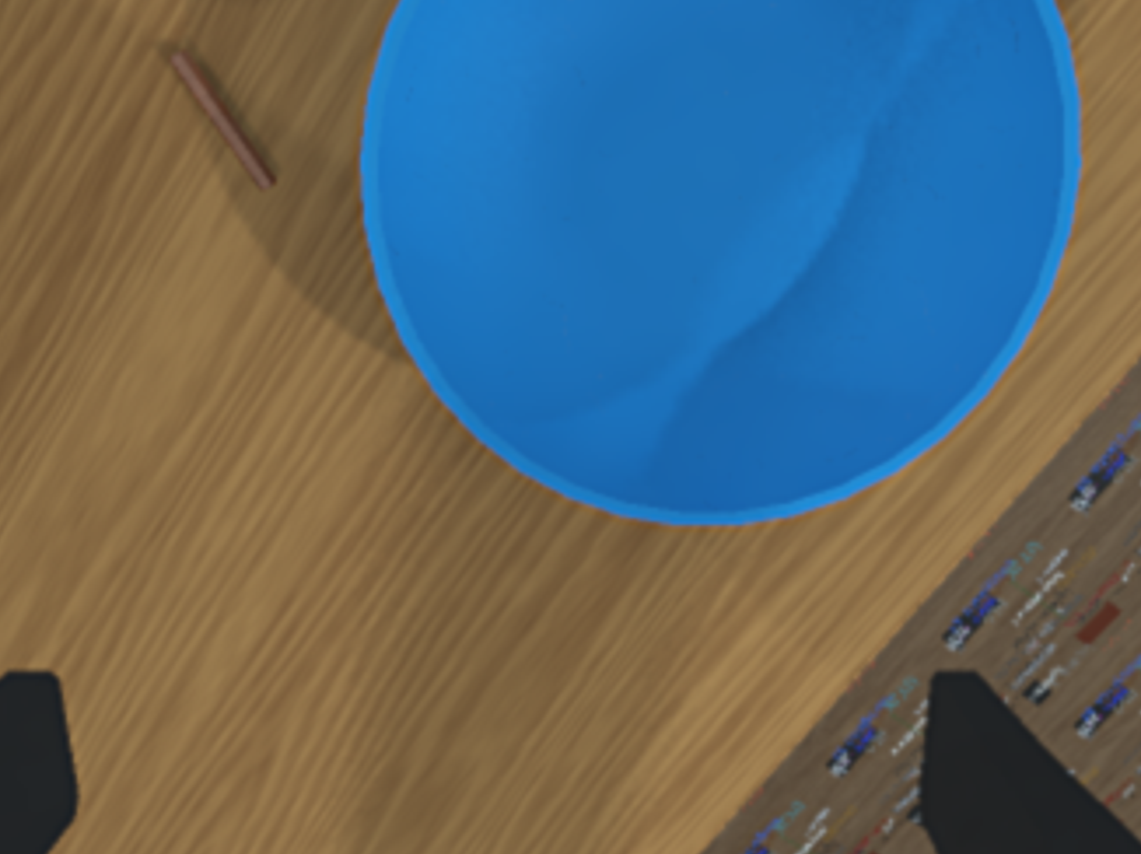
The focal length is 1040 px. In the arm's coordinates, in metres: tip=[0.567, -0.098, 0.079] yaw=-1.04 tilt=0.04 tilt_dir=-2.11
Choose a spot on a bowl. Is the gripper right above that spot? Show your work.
Bowl: at (722, 155)
Spot straight below the gripper: (537, 397)
Offset right in the picture ~ 0.039 m
Offset up in the picture ~ 0.048 m
Picture right, in the arm's axes = (cos(yaw), sin(yaw)) = (cos(-1.04), sin(-1.04)) = (0.506, -0.862)
Picture up, in the arm's axes = (-sin(yaw), cos(yaw)) = (0.862, 0.506)
Move = offset right * picture right + offset up * picture up = 0.039 * (0.506, -0.862) + 0.048 * (0.862, 0.506) = (0.061, -0.009) m
Goal = tip + move = (0.567, -0.098) + (0.061, -0.009) = (0.628, -0.107) m
Distance to move = sqrt(0.061**2 + (-0.009)**2) = 0.062 m
Lined up (within 0.02 m)? 0.062 >= 0.02, so no
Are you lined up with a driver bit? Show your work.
Driver bit: at (222, 120)
Spot straight below the gripper: (537, 397)
Offset right in the picture ~ -0.065 m
Offset up in the picture ~ 0.055 m
Picture right, in the arm's axes = (cos(yaw), sin(yaw)) = (cos(-1.04), sin(-1.04)) = (0.506, -0.862)
Picture up, in the arm's axes = (-sin(yaw), cos(yaw)) = (0.862, 0.506)
Move = offset right * picture right + offset up * picture up = -0.065 * (0.506, -0.862) + 0.055 * (0.862, 0.506) = (0.015, 0.084) m
Goal = tip + move = (0.567, -0.098) + (0.015, 0.084) = (0.582, -0.014) m
Distance to move = sqrt(0.015**2 + 0.084**2) = 0.085 m
Lined up (within 0.02 m)? 0.085 >= 0.02, so no
